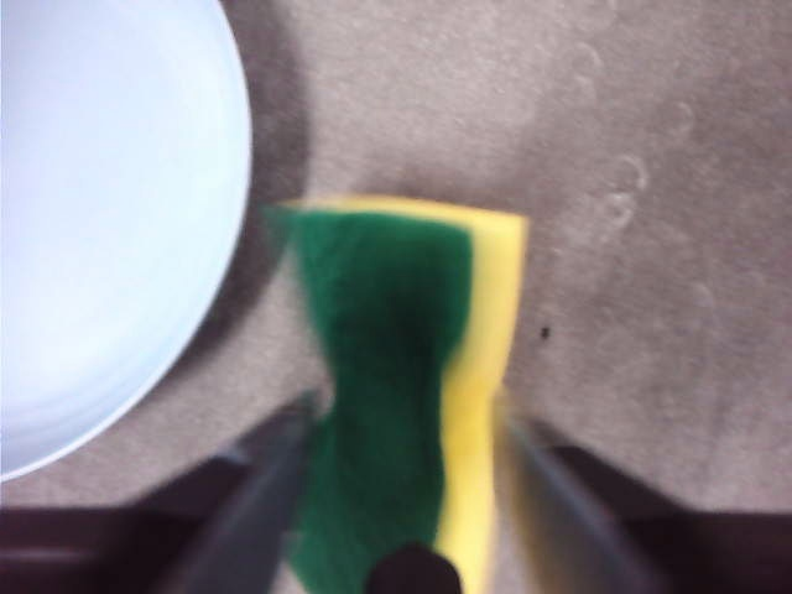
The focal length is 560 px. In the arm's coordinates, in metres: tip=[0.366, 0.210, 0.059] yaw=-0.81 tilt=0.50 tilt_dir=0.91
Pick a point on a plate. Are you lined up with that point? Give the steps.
Plate: at (128, 111)
Going straight down, the gripper lands at: (413, 395)
Error right in the image ≈ -0.096 m
Error up in the image ≈ 0.091 m
Image right, in the arm's axes = (cos(yaw), sin(yaw)) = (cos(-0.81), sin(-0.81)) = (0.689, -0.724)
Image up, in the arm's axes = (-sin(yaw), cos(yaw)) = (0.724, 0.689)
Move = error right × image right + error up × image up = -0.096 × (0.689, -0.724) + 0.091 × (0.724, 0.689) = (0.000, 0.132) m
Goal = tip + move = (0.366, 0.210) + (0.000, 0.132) = (0.366, 0.342) m
Length of the move = √(0.000² + 0.132²) = 0.132 m
Lined up (within 0.02 m)? 0.132 ≥ 0.02, so no
